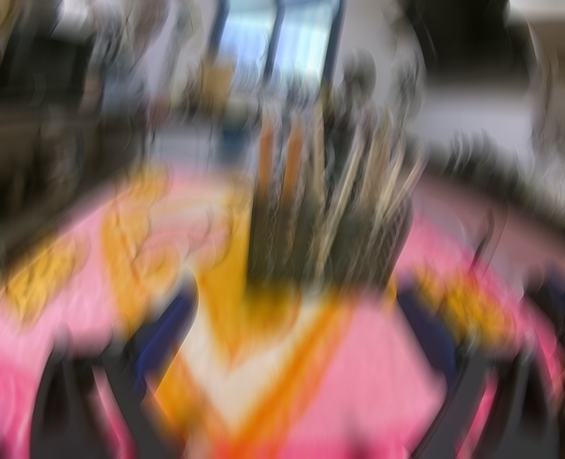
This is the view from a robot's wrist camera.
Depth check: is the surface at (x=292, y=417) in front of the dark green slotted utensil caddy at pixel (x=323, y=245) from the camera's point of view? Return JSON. {"value": true}
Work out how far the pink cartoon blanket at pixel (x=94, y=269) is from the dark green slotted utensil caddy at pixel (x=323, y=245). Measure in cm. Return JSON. {"value_cm": 27.9}
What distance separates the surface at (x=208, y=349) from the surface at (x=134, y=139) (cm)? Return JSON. {"value_cm": 156.2}
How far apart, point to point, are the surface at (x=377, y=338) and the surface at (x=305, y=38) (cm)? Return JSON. {"value_cm": 237.4}
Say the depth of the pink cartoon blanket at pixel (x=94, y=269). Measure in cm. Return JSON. {"value_cm": 22.8}
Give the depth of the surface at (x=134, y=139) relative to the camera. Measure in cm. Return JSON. {"value_cm": 127.8}
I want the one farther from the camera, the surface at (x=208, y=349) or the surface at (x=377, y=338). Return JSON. {"value": "surface at (x=377, y=338)"}
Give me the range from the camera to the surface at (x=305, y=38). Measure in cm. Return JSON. {"value_cm": 171.0}
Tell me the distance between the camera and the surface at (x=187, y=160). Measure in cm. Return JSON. {"value_cm": 141.5}
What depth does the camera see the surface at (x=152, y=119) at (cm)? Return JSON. {"value_cm": 126.2}
